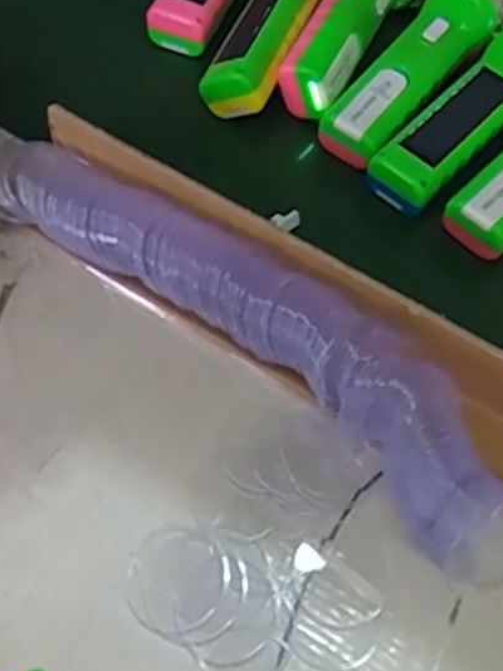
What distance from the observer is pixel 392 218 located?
0.48 m

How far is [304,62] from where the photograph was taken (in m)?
0.48

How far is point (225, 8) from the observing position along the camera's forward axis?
53.8 centimetres

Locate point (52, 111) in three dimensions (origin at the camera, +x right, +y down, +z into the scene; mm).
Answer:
(-108, -122, 418)

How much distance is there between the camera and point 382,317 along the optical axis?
368 millimetres

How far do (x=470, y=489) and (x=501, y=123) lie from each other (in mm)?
252

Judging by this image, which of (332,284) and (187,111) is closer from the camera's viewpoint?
(332,284)

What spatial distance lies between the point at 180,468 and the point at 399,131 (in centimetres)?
24.6

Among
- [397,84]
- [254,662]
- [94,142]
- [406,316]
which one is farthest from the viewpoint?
[397,84]

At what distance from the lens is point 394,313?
0.37 meters

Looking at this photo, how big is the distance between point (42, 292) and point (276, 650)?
21.3cm

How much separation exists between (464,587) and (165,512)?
0.454 feet

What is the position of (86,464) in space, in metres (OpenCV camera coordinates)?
(-0.077, 0.060, 0.372)

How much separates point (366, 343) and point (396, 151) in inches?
6.06

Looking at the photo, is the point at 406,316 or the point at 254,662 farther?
the point at 406,316

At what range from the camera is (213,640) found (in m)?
0.34

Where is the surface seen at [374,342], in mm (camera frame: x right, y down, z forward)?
(57, 3, 359)

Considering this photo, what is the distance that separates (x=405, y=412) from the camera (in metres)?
0.34

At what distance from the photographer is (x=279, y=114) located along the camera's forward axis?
524mm

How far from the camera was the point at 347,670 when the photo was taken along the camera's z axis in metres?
0.33

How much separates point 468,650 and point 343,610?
5.6 cm

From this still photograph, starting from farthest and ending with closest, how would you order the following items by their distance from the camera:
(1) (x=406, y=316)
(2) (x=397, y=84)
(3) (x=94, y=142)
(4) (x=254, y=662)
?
(2) (x=397, y=84), (3) (x=94, y=142), (1) (x=406, y=316), (4) (x=254, y=662)

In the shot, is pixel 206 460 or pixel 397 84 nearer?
pixel 206 460
